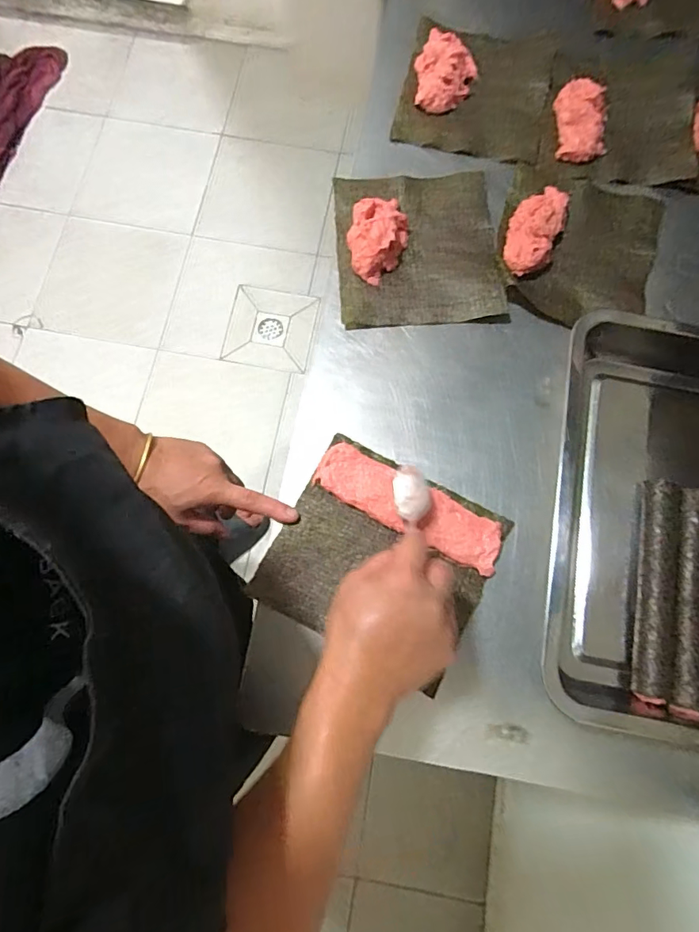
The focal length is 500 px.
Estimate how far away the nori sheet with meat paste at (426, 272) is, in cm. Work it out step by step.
Opposite edges: (336, 251), (496, 251)
Actual span ≈ 18.5 cm
Span in pixels = 496 − 336 = 160 px
Distance from the camera = focal length × actual span ÷ span in pixels = 500 × 18.5 ÷ 160 = 57.8 cm
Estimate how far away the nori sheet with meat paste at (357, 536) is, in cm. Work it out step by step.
Opposite edges: (296, 506), (481, 599)
Actual span ≈ 20.6 cm
Span in pixels = √((481 − 296)² + (599 − 506)²) = 207 px
Distance from the camera = focal length × actual span ÷ span in pixels = 500 × 20.6 ÷ 207 = 49.8 cm
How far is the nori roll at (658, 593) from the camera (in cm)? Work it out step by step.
Opposite edges: (661, 479), (649, 703)
Actual span ≈ 21.3 cm
Span in pixels = √((661 − 649)² + (703 − 479)²) = 224 px
Distance from the camera = focal length × actual span ÷ span in pixels = 500 × 21.3 ÷ 224 = 47.5 cm
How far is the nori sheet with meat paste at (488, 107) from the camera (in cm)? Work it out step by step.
Opposite edges: (405, 79), (546, 104)
Actual span ≈ 18.2 cm
Span in pixels = √((546 − 405)² + (104 − 79)²) = 143 px
Distance from the camera = focal length × actual span ÷ span in pixels = 500 × 18.2 ÷ 143 = 63.6 cm
